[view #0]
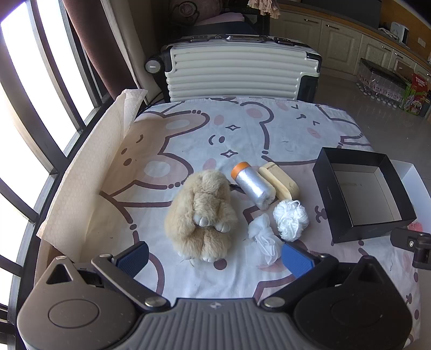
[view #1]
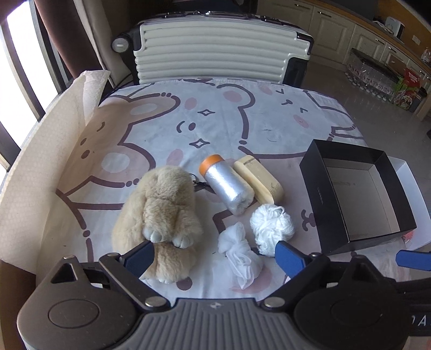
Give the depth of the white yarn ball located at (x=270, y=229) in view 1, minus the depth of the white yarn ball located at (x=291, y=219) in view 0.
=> -2.4 inches
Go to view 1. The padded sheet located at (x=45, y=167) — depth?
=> 10.2 inches
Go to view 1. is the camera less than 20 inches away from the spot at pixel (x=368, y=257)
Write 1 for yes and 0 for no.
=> 1
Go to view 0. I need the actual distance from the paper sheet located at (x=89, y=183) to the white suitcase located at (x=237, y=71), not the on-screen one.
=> 19.8 inches
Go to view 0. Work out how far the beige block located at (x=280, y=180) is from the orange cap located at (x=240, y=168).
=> 3.1 inches
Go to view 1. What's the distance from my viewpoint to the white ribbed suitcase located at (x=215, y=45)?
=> 16.2 inches
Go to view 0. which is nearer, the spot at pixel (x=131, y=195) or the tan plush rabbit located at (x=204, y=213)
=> The tan plush rabbit located at (x=204, y=213)
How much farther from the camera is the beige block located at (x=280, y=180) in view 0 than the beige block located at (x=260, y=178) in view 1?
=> 2.5 inches
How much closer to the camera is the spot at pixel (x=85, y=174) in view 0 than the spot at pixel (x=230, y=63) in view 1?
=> 5.6 inches
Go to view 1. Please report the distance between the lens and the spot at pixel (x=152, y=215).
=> 8.4 inches
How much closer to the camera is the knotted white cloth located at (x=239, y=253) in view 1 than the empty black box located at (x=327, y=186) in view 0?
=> 4.1 inches
